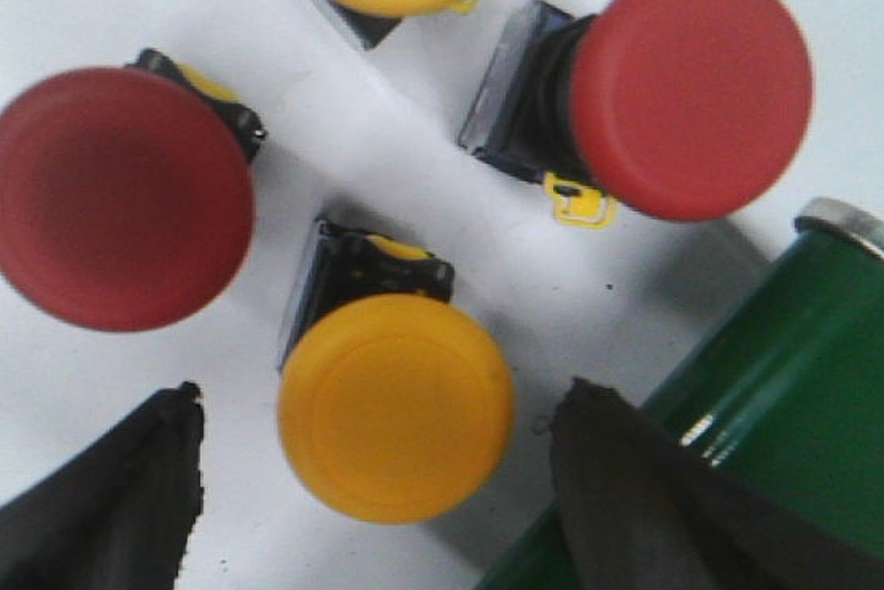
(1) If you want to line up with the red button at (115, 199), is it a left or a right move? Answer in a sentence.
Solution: Relative to my fingers, the red button at (115, 199) is on my left.
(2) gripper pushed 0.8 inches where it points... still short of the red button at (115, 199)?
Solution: No
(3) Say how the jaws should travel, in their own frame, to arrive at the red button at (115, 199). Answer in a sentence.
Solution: It's 1.5 inches to the left, 1.6 inches up and 0.4 inches forward in the gripper's frame.
